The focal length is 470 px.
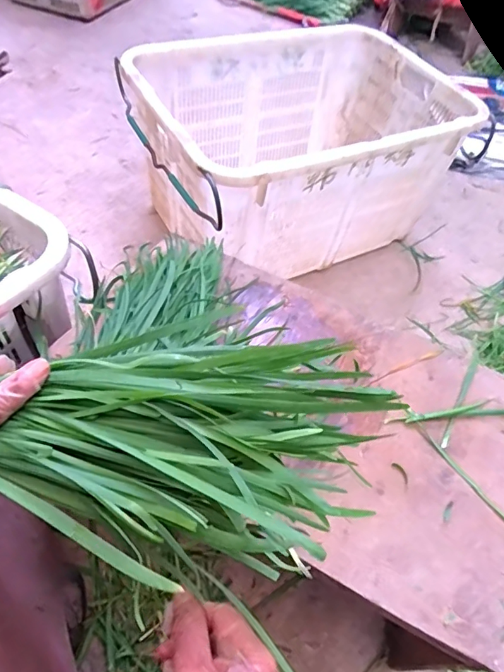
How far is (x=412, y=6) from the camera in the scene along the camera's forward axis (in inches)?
65.51

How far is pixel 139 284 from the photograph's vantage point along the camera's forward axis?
0.678m

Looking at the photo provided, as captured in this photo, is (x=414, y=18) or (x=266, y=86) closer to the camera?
(x=266, y=86)

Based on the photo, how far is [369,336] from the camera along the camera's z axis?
67.4 centimetres

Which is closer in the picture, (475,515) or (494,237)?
(475,515)

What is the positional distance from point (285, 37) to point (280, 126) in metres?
0.204

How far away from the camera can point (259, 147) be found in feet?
4.026

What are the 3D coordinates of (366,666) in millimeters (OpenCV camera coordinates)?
(158, 457, 654)

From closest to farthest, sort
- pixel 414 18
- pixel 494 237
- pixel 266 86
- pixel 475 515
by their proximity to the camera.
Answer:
1. pixel 475 515
2. pixel 266 86
3. pixel 494 237
4. pixel 414 18

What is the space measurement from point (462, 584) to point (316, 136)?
1112 mm

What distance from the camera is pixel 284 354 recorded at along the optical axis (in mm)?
353

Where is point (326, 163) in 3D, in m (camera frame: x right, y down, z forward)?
(0.128, -0.297, 0.811)

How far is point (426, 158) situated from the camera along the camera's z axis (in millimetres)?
942

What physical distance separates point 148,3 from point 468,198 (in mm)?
1437

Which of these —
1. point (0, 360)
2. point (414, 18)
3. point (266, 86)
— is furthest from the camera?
point (414, 18)

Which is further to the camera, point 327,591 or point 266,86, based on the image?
point 266,86

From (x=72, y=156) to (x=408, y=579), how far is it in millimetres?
1218

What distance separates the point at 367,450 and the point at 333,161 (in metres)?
0.499

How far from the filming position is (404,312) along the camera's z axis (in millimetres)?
1054

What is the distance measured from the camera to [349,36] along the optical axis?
3.576ft

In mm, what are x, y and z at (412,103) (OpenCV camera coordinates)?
(370, -536, 1091)

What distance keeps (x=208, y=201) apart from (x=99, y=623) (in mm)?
662

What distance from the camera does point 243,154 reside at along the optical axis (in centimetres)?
121.1
